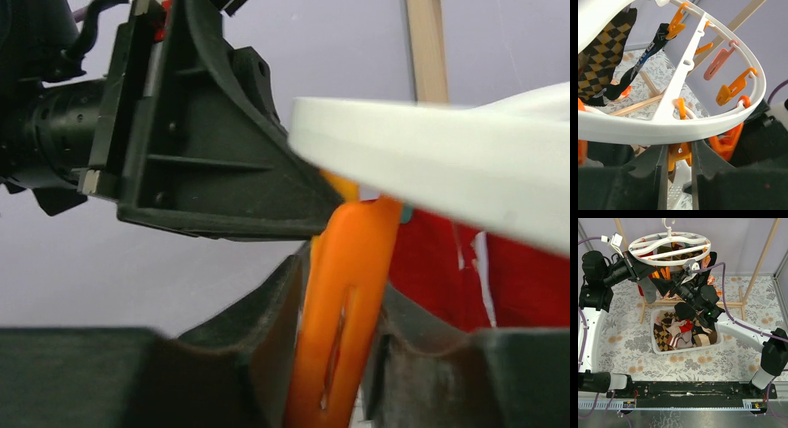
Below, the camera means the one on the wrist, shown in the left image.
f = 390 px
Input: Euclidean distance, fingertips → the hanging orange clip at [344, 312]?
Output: That's about 5.5 centimetres.
